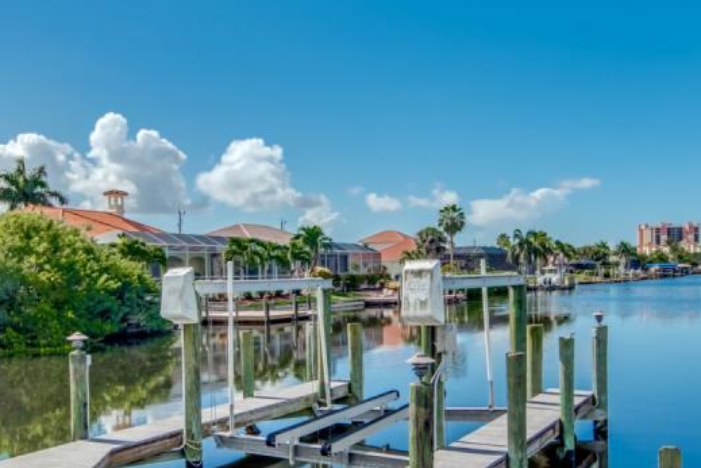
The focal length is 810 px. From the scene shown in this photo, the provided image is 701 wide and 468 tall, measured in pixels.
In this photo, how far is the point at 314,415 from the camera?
15.9m

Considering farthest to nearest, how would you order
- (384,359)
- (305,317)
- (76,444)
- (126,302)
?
1. (305,317)
2. (126,302)
3. (384,359)
4. (76,444)

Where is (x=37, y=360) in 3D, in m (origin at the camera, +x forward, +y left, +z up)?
(31.58, 12.03, -4.98)

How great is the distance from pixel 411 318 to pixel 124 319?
3112cm

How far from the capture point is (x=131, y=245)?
47854mm

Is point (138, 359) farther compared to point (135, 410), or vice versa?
point (138, 359)

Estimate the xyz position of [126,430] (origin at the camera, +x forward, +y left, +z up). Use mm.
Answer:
(13029, 3597, -3209)

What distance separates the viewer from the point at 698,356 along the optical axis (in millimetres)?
27680

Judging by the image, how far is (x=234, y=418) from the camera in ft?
44.6

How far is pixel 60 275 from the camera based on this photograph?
36.2 metres

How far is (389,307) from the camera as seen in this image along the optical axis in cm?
6355

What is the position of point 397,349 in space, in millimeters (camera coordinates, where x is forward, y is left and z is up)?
(33744, -2039, -4967)

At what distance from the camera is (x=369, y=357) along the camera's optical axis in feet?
100

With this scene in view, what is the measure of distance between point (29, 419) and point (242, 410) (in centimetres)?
732

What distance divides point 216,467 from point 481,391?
9.24 m

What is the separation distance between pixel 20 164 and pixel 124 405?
5565 centimetres

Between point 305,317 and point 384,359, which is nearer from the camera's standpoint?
point 384,359

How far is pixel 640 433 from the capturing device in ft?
51.7

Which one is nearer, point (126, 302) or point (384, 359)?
point (384, 359)

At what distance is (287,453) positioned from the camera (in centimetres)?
1216

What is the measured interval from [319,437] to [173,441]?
3.69 meters

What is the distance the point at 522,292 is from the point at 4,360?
23.9m

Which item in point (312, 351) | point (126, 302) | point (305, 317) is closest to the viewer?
point (312, 351)
